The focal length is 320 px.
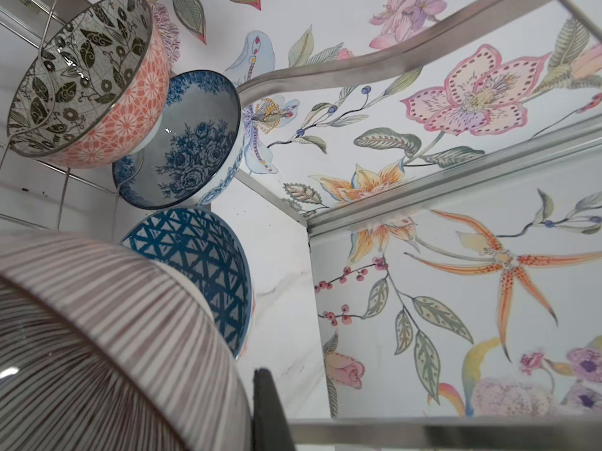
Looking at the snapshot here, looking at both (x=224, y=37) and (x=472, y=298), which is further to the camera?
(x=472, y=298)

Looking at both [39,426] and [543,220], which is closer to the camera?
[39,426]

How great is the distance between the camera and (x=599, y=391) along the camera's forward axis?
18.23 inches

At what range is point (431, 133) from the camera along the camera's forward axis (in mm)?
516

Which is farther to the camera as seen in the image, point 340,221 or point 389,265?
point 340,221

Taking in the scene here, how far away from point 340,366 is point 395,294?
0.150 m

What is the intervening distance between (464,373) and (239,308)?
18.18 inches

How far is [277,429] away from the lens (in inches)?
2.84

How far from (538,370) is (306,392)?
295 mm

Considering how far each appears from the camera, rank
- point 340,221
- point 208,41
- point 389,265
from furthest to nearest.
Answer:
point 340,221 > point 389,265 > point 208,41

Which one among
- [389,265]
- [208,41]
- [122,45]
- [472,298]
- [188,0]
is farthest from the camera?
[389,265]

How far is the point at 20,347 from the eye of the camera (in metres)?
0.092

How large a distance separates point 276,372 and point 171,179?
0.268 m

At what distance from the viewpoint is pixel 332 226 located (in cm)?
66.9

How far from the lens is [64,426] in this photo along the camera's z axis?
0.329 feet

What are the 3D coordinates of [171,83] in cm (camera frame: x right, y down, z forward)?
(-11.2, -11.4, 25.1)

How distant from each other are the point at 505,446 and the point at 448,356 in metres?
0.415

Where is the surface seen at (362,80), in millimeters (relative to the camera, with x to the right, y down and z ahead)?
(43, -100, 242)

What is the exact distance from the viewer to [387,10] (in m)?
0.343

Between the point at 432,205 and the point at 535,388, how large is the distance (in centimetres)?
26.6

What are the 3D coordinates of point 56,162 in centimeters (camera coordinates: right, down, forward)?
(-13.8, -3.3, 15.5)

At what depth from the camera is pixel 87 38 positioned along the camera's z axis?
0.198m

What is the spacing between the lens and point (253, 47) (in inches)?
13.78
